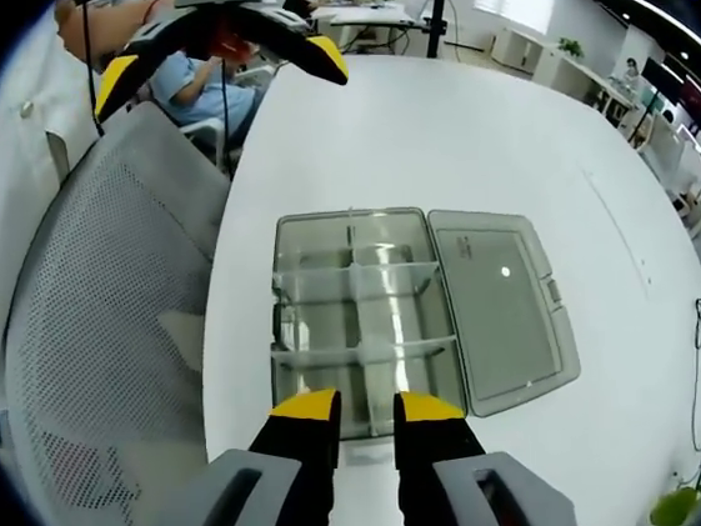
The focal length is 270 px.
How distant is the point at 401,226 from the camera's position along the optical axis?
0.700 ft

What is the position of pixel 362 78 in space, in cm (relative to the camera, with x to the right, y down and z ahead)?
(2.0, -38.9, 45.5)

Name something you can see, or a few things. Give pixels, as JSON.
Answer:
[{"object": "box stand clear dividers", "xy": [356, 346]}]

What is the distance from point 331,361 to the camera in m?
0.181

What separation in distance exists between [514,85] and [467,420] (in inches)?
31.68

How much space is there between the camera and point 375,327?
0.204 meters

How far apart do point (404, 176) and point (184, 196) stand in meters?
0.250

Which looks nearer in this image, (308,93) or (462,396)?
(462,396)

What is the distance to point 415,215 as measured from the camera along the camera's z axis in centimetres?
20.4

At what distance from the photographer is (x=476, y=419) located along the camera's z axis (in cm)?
16.3

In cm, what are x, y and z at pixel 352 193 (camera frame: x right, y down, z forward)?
(0.2, -7.5, 27.7)

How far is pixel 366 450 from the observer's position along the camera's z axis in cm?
15.7

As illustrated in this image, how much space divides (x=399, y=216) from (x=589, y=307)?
24.0 centimetres

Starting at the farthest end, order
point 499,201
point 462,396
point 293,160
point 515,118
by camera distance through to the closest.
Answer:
point 515,118 > point 293,160 > point 499,201 > point 462,396

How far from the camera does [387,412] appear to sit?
0.169m

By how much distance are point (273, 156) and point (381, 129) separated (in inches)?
6.16

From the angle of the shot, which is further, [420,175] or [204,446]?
[420,175]

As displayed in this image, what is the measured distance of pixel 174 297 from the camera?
0.219m
